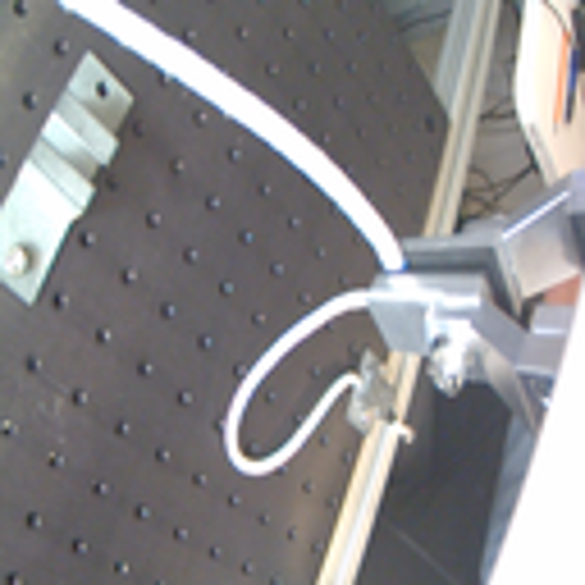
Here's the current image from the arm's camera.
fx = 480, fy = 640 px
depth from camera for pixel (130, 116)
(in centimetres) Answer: Pixel (130, 116) sits about 22.1 centimeters away.
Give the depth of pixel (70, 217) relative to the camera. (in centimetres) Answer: Estimated at 20.0 centimeters.
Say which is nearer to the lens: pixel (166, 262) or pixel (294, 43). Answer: Closer: pixel (166, 262)
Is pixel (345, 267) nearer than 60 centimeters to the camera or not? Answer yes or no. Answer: yes
